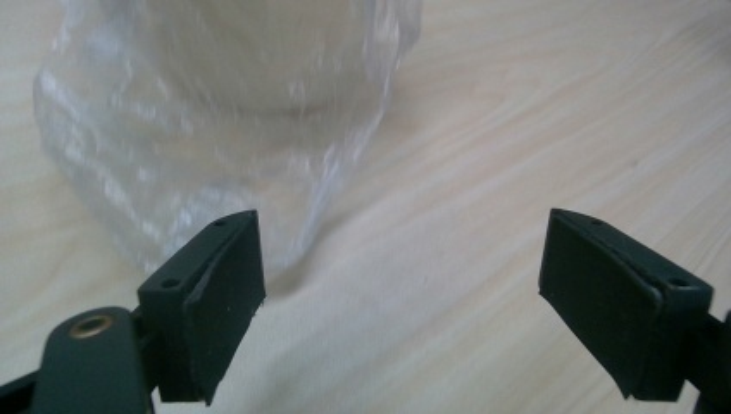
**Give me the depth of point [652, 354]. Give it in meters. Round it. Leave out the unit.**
0.06

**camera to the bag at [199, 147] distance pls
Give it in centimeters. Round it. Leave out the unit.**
19

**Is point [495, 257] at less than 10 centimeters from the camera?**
No.

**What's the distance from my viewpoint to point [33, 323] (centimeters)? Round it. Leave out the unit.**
14

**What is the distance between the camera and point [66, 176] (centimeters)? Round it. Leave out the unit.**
17

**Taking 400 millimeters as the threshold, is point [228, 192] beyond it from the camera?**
No.

